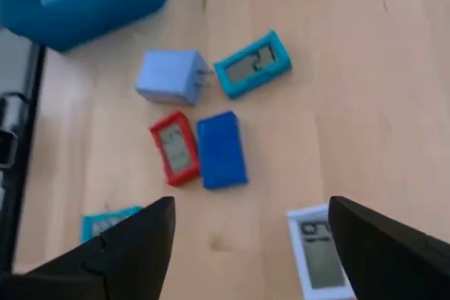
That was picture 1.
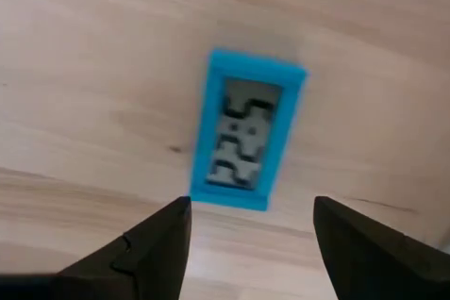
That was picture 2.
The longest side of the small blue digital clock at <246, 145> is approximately 2.5 inches.
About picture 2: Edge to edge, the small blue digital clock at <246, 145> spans 1.4 inches.
